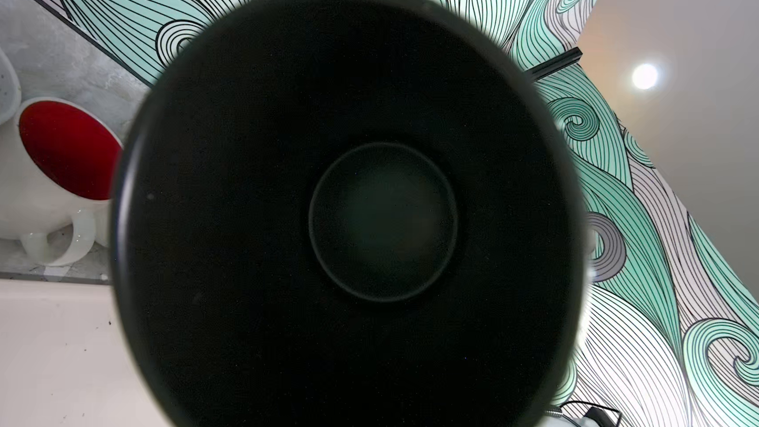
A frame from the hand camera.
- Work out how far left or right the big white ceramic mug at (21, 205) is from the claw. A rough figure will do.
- Left: 25 cm
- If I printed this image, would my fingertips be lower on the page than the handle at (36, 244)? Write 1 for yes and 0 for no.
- 1
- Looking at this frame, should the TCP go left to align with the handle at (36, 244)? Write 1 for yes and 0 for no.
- 1
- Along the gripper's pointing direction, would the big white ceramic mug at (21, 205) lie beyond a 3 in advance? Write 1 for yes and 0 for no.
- 1
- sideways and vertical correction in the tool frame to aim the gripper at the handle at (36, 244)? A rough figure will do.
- Left: 26 cm, down: 4 cm
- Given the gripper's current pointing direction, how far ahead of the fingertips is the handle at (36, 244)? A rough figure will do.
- 14 cm
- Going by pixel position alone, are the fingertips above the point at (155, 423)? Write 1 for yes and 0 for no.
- 1
